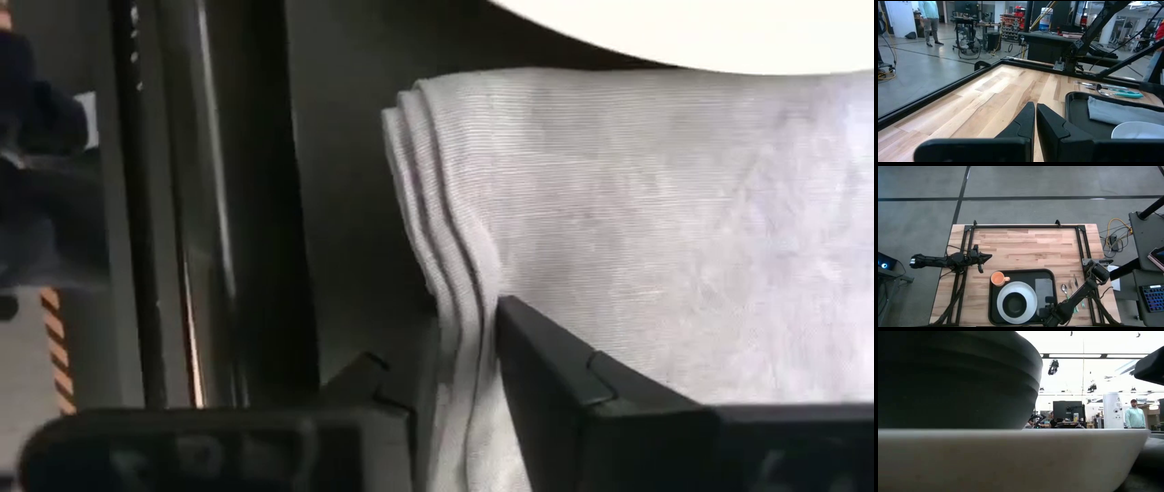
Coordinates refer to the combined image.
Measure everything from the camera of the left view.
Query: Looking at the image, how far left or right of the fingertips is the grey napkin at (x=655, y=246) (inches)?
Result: right 1.8 inches
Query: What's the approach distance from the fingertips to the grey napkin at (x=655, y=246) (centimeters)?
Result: about 1.1 centimeters
